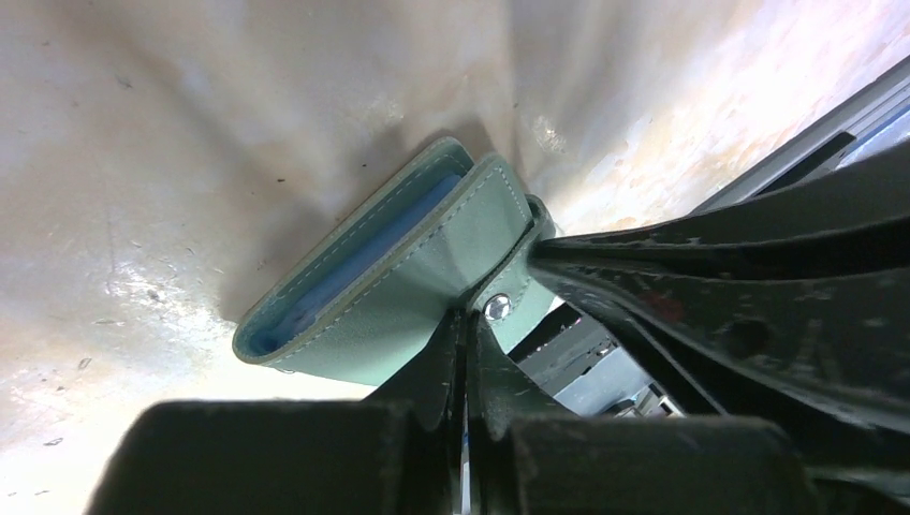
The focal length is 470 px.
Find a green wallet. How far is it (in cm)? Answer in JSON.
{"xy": [425, 254], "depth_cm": 11.2}
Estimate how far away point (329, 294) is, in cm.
11.5
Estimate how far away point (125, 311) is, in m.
0.094
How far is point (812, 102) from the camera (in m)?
0.252
